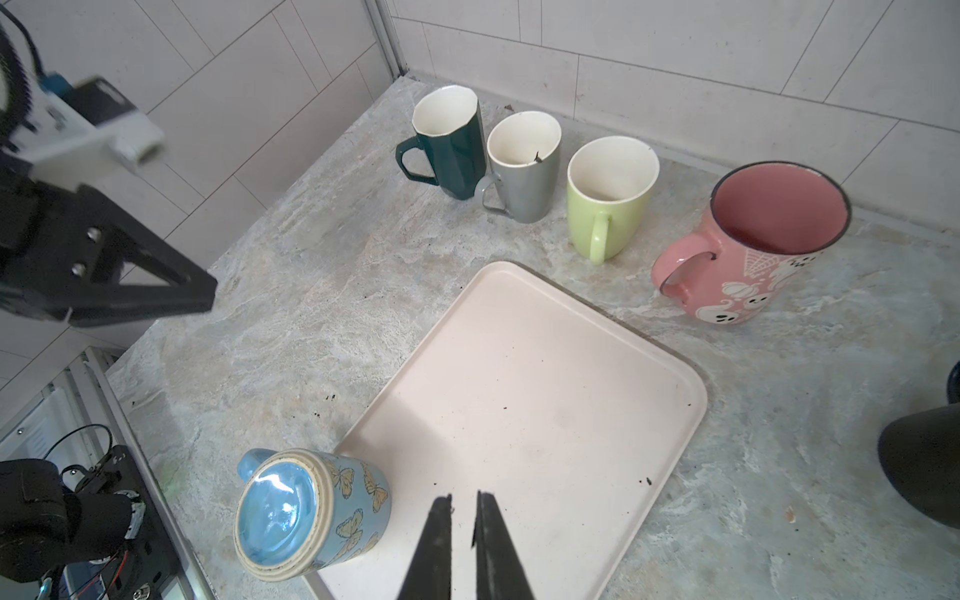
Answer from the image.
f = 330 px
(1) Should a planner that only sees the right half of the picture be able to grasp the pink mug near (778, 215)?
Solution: Yes
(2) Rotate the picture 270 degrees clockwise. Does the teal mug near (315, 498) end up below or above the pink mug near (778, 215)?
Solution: Below
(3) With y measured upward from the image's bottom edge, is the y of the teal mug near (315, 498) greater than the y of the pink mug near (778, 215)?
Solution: No
